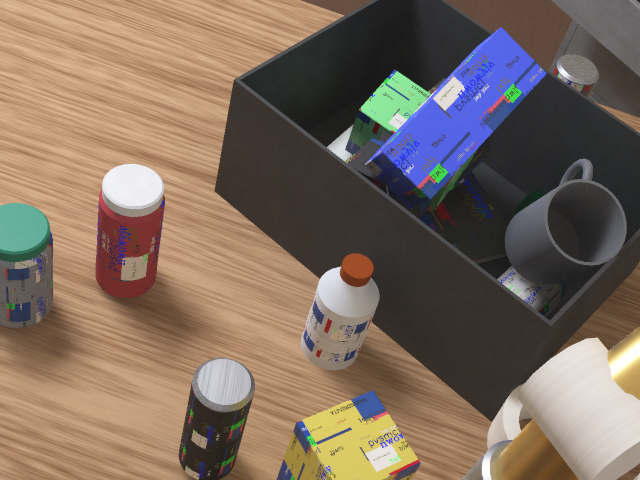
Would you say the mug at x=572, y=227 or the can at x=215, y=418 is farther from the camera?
The mug

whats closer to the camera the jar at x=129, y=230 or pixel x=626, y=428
Pixel x=626, y=428

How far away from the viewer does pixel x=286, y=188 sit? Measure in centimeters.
About 109.8 cm

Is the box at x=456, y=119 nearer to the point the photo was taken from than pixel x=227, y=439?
No

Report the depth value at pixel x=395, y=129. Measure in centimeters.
About 111.2 cm

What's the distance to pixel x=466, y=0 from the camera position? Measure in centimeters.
About 259.6 cm

